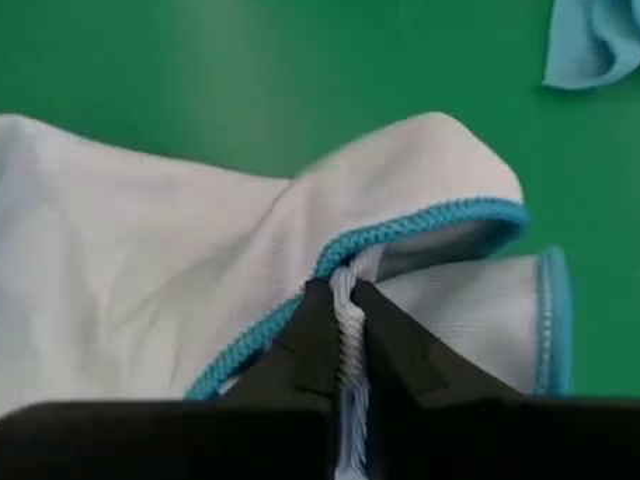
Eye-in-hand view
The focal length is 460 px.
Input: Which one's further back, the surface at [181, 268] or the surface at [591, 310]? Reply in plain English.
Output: Of the surface at [181, 268] and the surface at [591, 310], the one sitting further away is the surface at [591, 310].
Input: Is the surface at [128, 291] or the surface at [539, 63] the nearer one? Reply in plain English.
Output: Depth-wise, of the surface at [128, 291] and the surface at [539, 63], the nearer is the surface at [128, 291].
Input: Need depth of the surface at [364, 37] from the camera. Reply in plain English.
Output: The surface at [364, 37] is at a depth of 26.4 centimeters.
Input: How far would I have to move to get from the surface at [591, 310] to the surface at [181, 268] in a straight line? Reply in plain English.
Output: The surface at [591, 310] and the surface at [181, 268] are 21.5 centimeters apart.
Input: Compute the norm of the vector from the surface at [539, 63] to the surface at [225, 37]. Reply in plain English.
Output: The Euclidean distance from the surface at [539, 63] to the surface at [225, 37] measures 18.7 centimeters.
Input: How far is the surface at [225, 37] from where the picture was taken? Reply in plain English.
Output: The surface at [225, 37] has a depth from the camera of 25.0 centimeters.
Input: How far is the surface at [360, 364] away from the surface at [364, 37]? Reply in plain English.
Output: Going straight from the surface at [360, 364] to the surface at [364, 37] covers 22.7 centimeters.
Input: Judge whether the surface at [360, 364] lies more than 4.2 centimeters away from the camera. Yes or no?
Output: Yes
